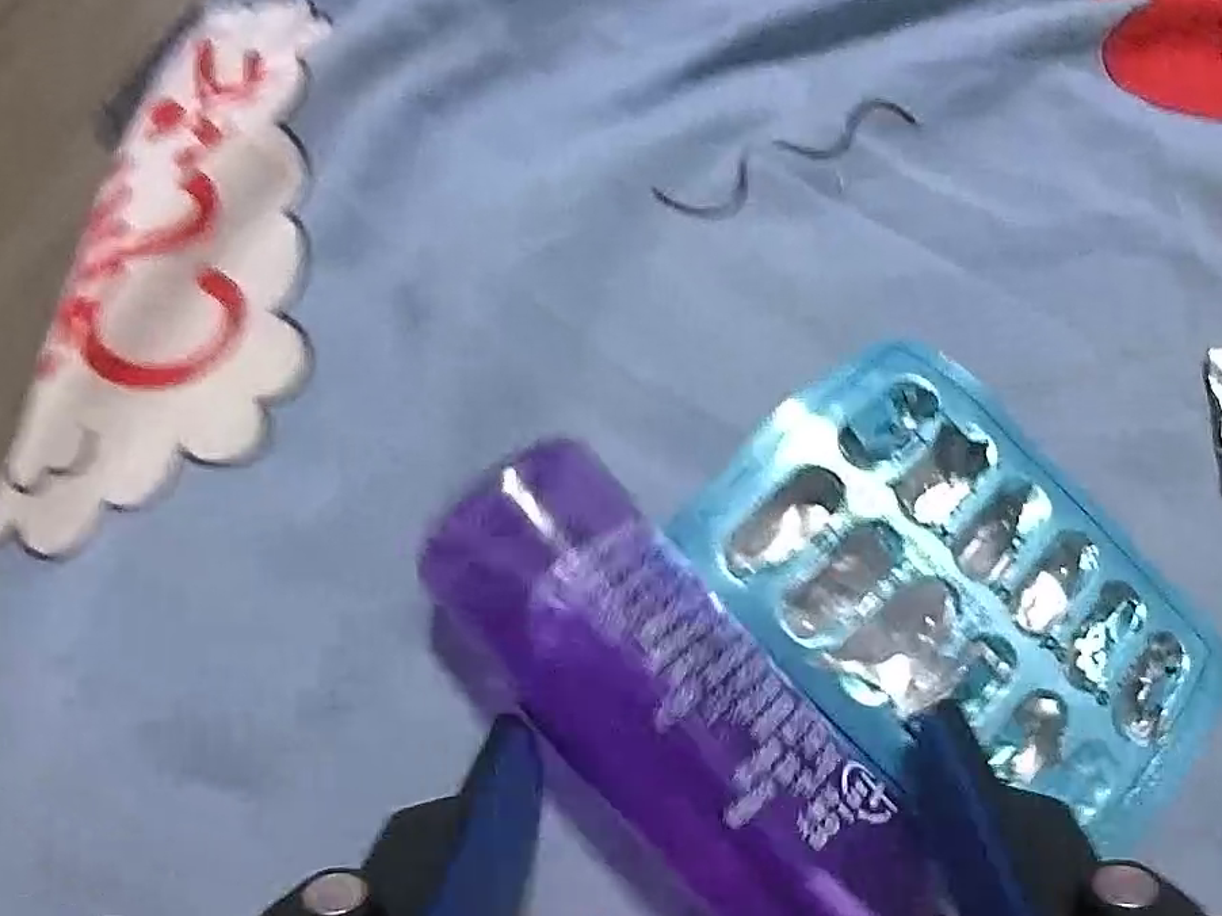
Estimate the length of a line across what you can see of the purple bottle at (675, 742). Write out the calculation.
Real size ≈ 2.9 cm
Edge pixels: (607, 802), (769, 660)
Apparent size = √((769 - 607)² + (802 - 660)²) = 215 px
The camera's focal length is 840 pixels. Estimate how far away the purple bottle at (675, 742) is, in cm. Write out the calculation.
Depth = focal length · real size / apparent size = 840 · 2.9 / 215 = 11.3 cm
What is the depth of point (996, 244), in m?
0.164
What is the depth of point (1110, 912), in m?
0.070
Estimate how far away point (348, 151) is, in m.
0.152
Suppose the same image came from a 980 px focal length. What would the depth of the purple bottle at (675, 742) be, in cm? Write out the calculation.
Depth = focal length · real size / apparent size = 980 · 2.9 / 215 = 13.2 cm
